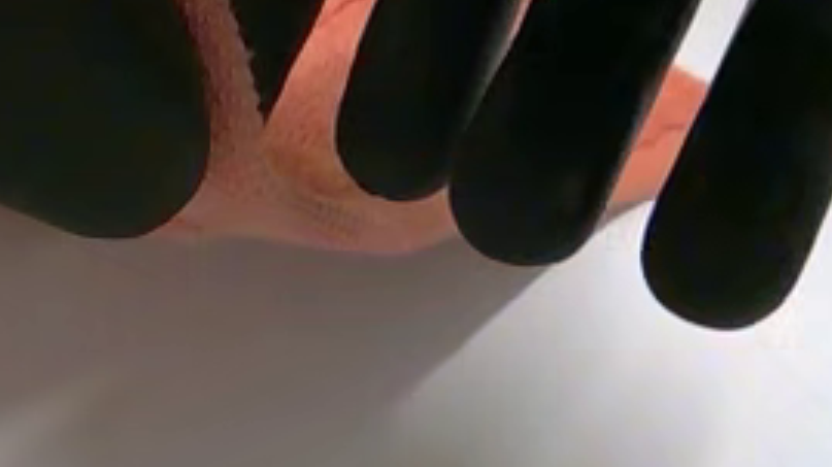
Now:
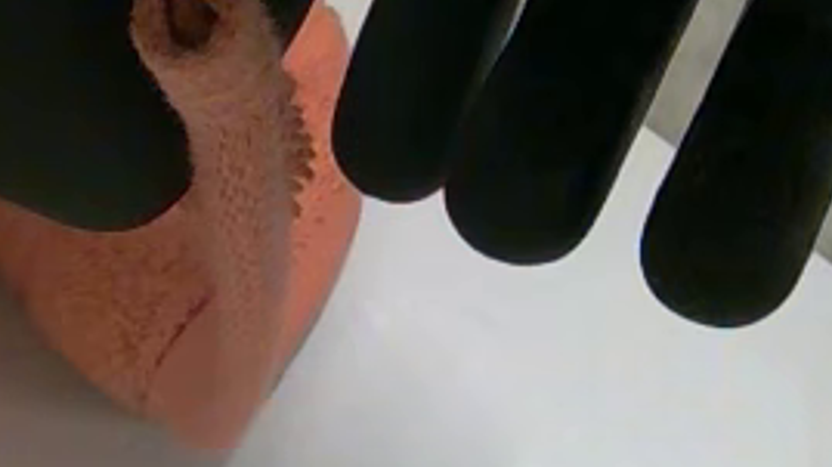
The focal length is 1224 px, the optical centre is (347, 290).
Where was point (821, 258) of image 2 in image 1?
out of view
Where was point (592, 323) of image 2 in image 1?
out of view
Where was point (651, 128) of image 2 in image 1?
out of view
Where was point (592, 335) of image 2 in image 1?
out of view
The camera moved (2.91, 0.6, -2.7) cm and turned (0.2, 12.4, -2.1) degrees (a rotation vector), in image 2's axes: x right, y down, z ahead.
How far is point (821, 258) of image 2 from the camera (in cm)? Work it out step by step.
Same point in image 1: out of view, so can't triangulate
Depth by eye ≈ 63.9 cm
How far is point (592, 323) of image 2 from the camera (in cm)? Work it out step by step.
Same point in image 1: out of view, so can't triangulate
Depth by eye ≈ 38.8 cm
